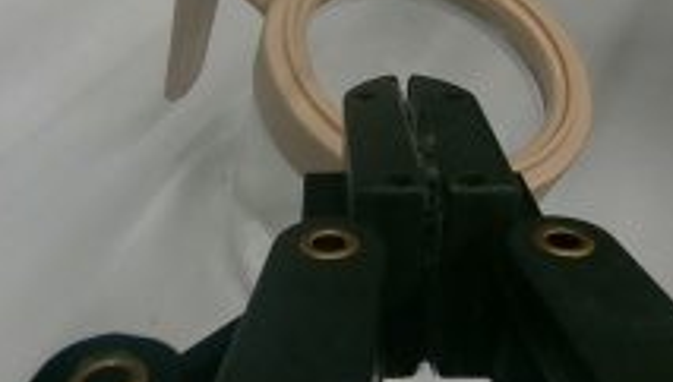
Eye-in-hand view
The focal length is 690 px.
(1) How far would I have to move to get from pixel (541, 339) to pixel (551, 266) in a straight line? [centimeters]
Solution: 0.8
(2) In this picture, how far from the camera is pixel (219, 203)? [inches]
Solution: 9.2
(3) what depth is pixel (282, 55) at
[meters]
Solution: 0.152
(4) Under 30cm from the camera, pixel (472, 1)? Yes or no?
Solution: yes
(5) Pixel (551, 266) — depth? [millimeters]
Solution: 73
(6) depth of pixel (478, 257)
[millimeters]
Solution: 87
